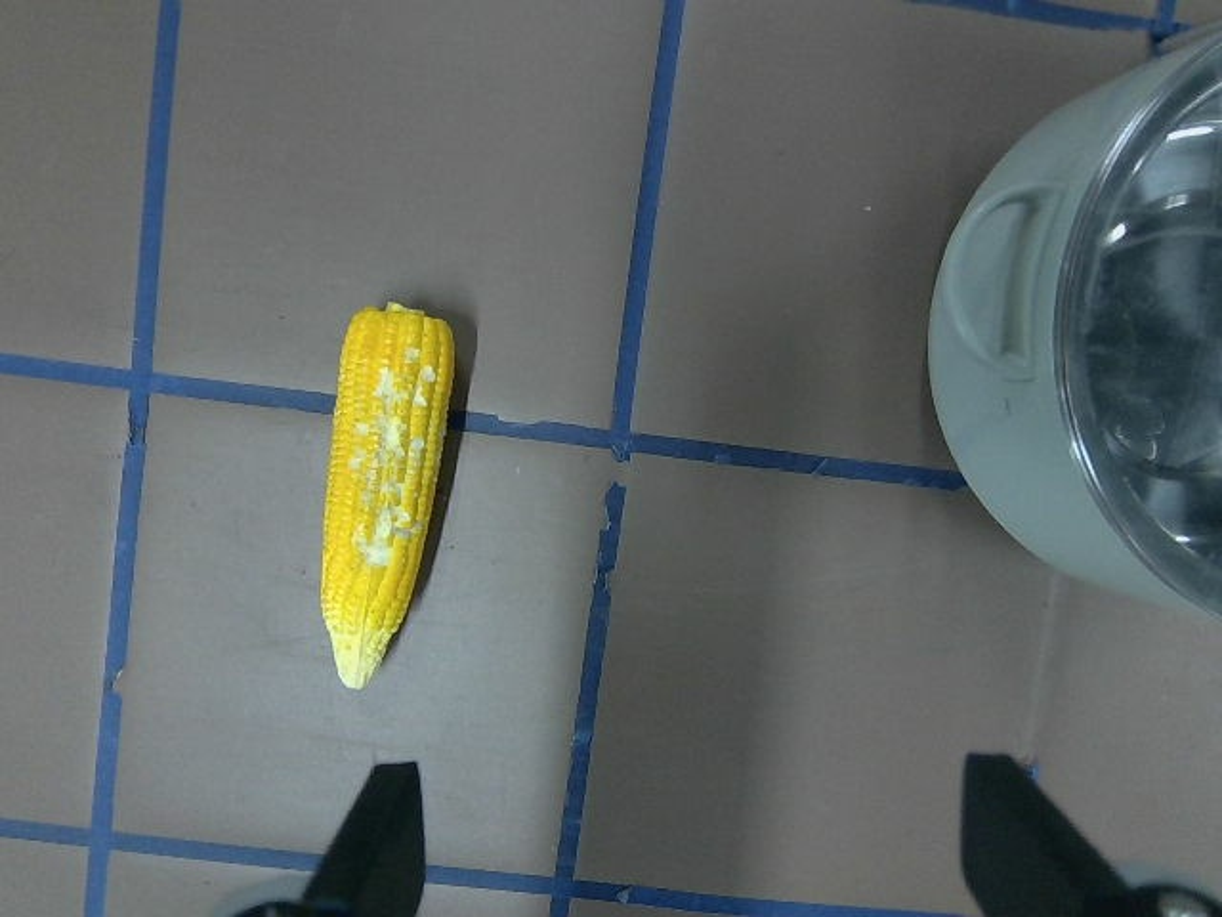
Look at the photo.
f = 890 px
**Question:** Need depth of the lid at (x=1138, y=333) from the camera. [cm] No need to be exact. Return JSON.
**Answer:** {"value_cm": 41}

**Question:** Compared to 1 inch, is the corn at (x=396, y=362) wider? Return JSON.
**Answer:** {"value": true}

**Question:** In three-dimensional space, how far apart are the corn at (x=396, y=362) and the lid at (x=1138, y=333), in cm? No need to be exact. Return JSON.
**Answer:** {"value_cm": 34}

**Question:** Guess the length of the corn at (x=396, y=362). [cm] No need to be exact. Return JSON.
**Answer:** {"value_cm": 18}

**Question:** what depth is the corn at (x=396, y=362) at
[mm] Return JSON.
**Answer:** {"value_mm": 392}

